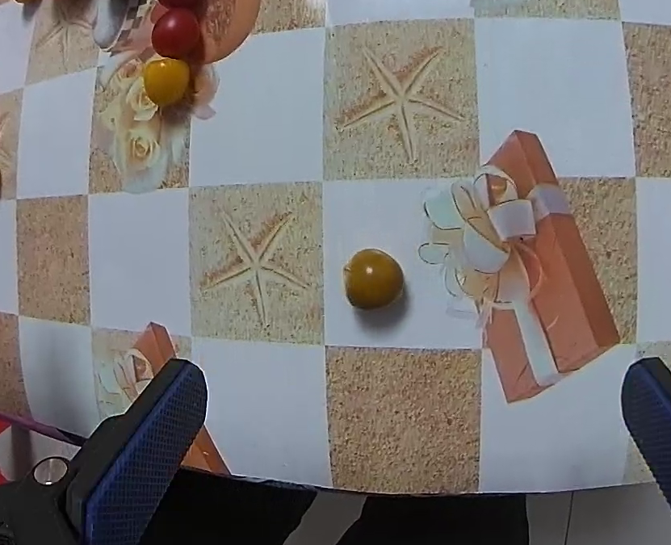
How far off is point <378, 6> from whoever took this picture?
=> roughly 187 millimetres
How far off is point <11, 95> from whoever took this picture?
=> roughly 246 millimetres
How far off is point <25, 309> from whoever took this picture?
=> roughly 252 millimetres
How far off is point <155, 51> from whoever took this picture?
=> roughly 216 millimetres
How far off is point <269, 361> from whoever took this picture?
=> roughly 212 millimetres
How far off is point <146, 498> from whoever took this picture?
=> roughly 85 millimetres
